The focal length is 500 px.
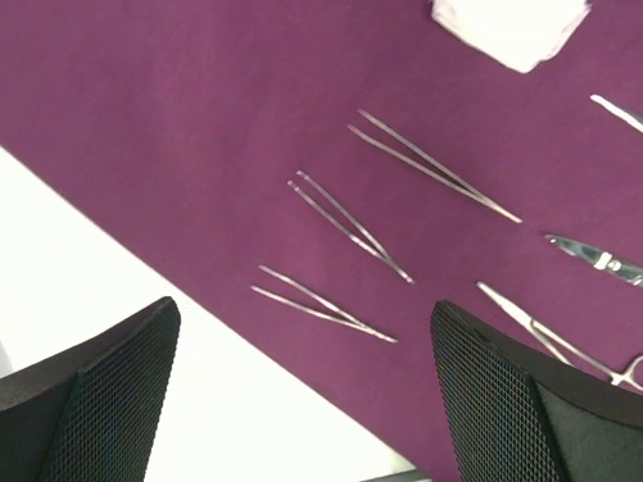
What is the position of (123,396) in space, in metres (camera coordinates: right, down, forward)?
(-0.041, 0.032, 0.102)

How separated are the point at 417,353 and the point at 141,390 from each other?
9.71 inches

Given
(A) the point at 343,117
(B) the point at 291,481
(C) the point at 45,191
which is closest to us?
(A) the point at 343,117

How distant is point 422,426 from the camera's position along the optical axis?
13.56 inches

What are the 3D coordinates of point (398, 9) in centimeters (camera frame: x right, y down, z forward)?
(4.4, -13.4, 28.9)

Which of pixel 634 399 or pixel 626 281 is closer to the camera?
pixel 634 399

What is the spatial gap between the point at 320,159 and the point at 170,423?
21.7cm

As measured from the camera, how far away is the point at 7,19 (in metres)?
0.300

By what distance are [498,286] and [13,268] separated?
1.069 feet

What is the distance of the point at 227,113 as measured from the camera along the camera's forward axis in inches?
12.04

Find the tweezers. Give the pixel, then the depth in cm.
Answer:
[325, 303], 32.8 cm

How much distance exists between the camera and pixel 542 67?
0.292 m

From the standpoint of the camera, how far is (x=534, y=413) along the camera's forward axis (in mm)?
82

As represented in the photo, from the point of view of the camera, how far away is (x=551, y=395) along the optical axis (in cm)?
7.9

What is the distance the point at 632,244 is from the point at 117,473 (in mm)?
317

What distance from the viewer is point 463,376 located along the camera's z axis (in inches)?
4.62

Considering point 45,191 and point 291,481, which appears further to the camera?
point 291,481

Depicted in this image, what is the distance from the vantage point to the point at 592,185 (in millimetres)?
304
